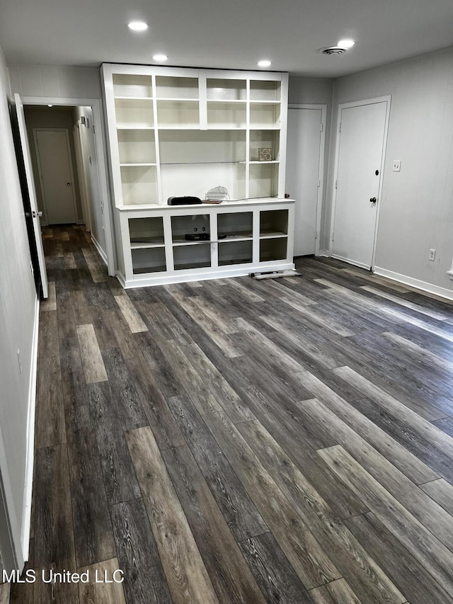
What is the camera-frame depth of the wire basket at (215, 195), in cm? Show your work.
Edges: (204, 199), (228, 192)
Real size across the line of sight ~ 31.4 cm
Size in the image = sqrt((228 - 204)**2 + (199 - 192)**2) = 25 px
Focal length ~ 430 px
Depth = focal length * real size / size in the image = 430 * 31.4 / 25 = 540.1 cm
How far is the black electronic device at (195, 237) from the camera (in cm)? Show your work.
Edges: (184, 237), (209, 236)
Real size across the line of sight ~ 31.1 cm
Size in the image = sqrt((209 - 184)**2 + (237 - 236)**2) = 25 px
Depth = focal length * real size / size in the image = 430 * 31.1 / 25 = 534.9 cm
